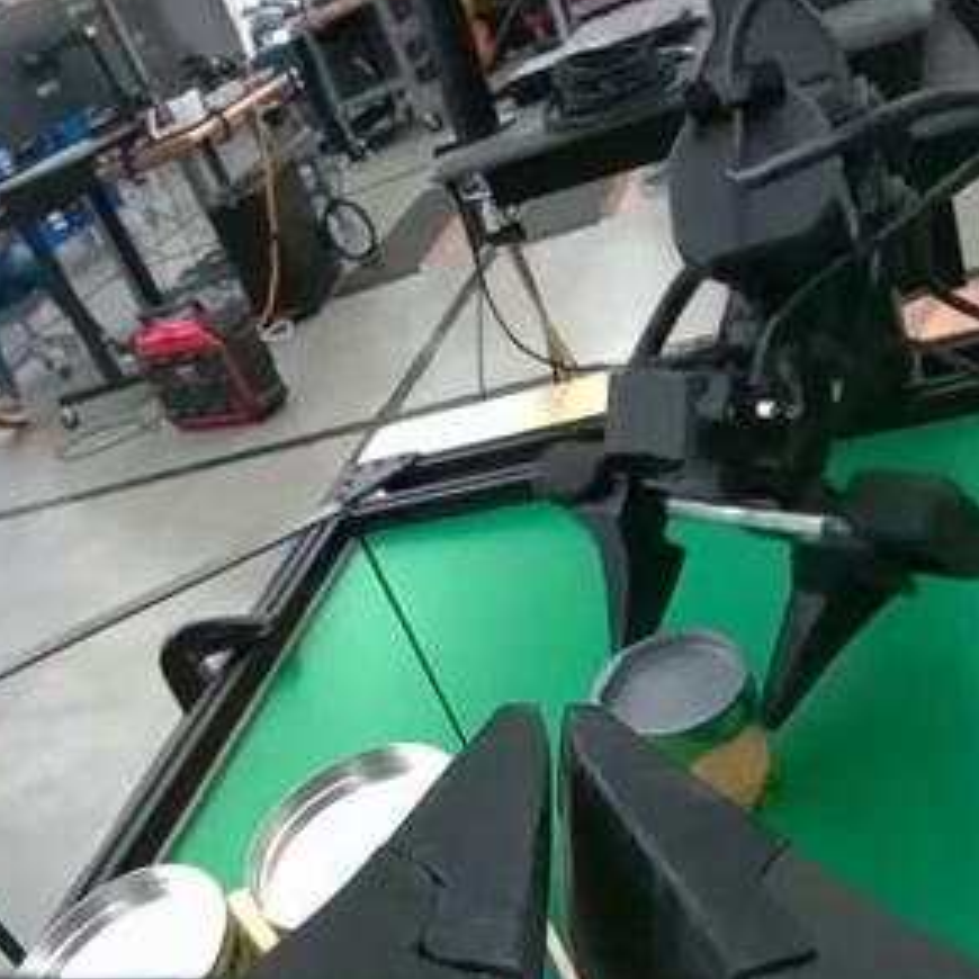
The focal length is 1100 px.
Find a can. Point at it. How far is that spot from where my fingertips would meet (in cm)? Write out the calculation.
Where the fingertips would meet: at (553, 751), depth ≈ 11.0 cm
Can: at (670, 686), depth ≈ 44.1 cm
Ahead = object depth − fingertip depth = 44.1 − 11.0 = 33.1 cm
Right of the fingertips ≈ 7.8 cm
Down from the fingertips ≈ 3.2 cm
Distance = √(ahead² + right² + down²) = √(33.1² + 7.8² + 3.2²) = 34.2 cm
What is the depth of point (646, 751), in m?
0.09
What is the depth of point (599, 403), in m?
0.81
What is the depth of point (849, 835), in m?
0.41
